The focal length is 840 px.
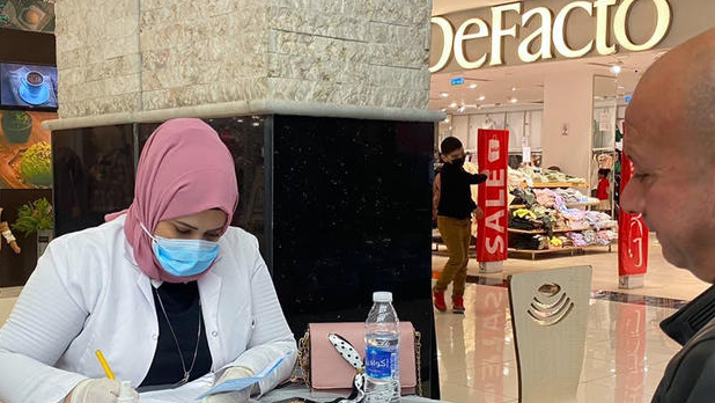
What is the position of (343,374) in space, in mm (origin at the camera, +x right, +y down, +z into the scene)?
(-36, 421, 2017)

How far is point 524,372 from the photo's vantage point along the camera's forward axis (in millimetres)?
2665

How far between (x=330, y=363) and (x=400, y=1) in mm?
1550

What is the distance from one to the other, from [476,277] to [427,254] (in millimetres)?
7326

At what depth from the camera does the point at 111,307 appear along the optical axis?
1954 millimetres

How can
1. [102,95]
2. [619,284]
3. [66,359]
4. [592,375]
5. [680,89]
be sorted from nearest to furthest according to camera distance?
1. [680,89]
2. [66,359]
3. [102,95]
4. [592,375]
5. [619,284]

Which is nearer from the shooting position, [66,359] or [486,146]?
[66,359]

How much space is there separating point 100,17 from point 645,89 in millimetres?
2830

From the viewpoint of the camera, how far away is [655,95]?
0.88 meters

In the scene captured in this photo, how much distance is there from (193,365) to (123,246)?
1.13 ft

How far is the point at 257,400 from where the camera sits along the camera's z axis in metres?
1.95

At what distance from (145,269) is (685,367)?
4.81 ft

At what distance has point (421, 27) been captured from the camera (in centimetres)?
316

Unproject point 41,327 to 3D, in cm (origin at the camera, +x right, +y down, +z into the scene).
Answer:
(-72, 29, 185)

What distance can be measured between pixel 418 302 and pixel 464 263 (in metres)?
4.84

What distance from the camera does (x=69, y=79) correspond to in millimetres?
3518

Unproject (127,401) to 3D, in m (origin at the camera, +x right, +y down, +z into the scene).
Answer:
(-0.41, 0.35, 1.43)

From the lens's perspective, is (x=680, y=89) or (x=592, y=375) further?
(x=592, y=375)

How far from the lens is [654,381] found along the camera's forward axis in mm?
5157

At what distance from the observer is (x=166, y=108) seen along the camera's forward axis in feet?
10.0

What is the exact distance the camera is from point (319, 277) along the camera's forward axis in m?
2.80

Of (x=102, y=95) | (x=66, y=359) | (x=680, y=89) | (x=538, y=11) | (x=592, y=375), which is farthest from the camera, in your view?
(x=538, y=11)

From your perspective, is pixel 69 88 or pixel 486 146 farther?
pixel 486 146
